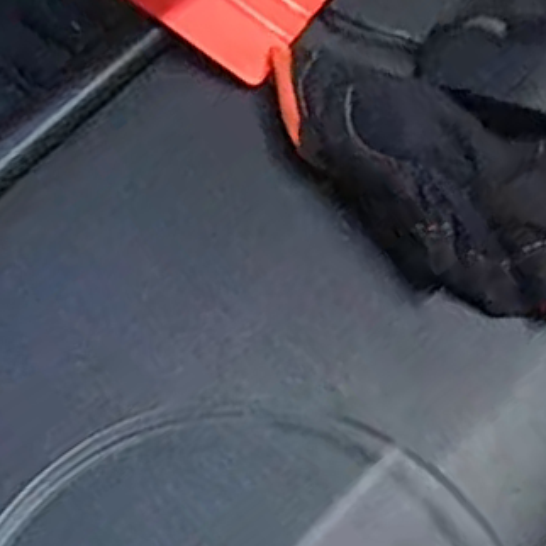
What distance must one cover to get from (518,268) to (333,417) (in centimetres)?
8.6

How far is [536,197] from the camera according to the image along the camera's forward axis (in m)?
0.375

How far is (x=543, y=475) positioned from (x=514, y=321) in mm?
58

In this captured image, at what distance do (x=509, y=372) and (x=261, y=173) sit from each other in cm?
12.7

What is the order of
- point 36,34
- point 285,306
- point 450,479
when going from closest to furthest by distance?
1. point 450,479
2. point 285,306
3. point 36,34

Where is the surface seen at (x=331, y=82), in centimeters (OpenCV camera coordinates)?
(2.3, -7.5, 40.7)

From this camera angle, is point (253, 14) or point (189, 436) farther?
point (253, 14)

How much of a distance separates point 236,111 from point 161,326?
0.327 ft

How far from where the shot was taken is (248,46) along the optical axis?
1.412 ft

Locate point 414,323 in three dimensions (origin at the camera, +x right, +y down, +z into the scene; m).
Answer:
(0.052, 0.018, 0.379)

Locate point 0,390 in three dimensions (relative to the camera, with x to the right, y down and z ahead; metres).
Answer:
(-0.099, 0.043, 0.373)

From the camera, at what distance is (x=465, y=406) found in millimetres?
357

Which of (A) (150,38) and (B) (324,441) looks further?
(A) (150,38)

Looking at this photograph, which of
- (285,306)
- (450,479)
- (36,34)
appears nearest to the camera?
(450,479)

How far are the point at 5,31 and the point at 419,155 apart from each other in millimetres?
182

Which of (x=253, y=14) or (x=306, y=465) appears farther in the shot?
(x=253, y=14)

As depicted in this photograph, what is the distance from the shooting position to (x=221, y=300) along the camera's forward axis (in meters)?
0.392

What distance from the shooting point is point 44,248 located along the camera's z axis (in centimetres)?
39.9

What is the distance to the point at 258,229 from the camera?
407mm

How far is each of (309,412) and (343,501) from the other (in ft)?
0.106

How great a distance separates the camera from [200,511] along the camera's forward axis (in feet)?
1.137

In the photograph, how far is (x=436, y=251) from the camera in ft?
1.213

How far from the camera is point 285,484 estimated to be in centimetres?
34.9
